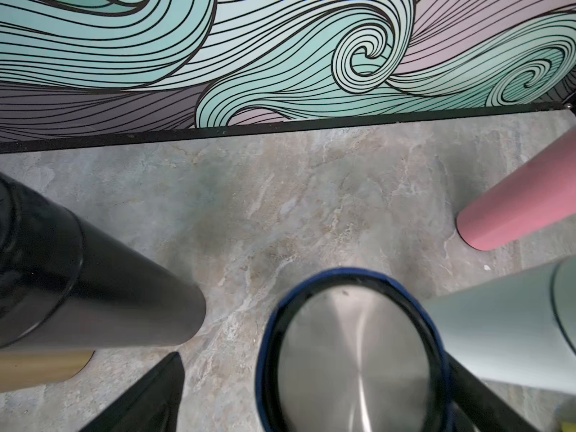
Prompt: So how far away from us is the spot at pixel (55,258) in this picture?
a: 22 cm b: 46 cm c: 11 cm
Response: c

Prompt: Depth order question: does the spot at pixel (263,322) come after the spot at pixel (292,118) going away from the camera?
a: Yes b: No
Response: b

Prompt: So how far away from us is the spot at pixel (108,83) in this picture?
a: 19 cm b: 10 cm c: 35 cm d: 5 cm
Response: c

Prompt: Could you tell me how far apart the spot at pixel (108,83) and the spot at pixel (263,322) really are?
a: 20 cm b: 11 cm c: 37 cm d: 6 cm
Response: c

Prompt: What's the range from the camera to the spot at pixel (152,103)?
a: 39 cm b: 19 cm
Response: a

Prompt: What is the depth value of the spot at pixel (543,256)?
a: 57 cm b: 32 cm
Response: b

